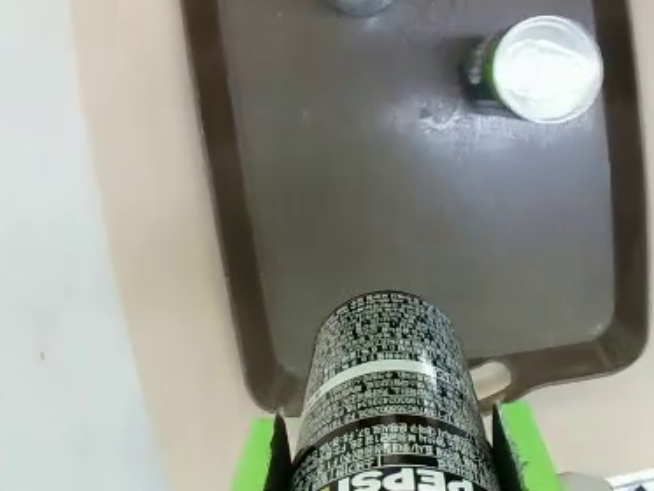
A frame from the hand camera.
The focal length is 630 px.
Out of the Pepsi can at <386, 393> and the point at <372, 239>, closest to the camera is the Pepsi can at <386, 393>.
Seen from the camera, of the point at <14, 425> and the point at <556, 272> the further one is the point at <14, 425>.
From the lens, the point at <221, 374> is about 46 centimeters away.
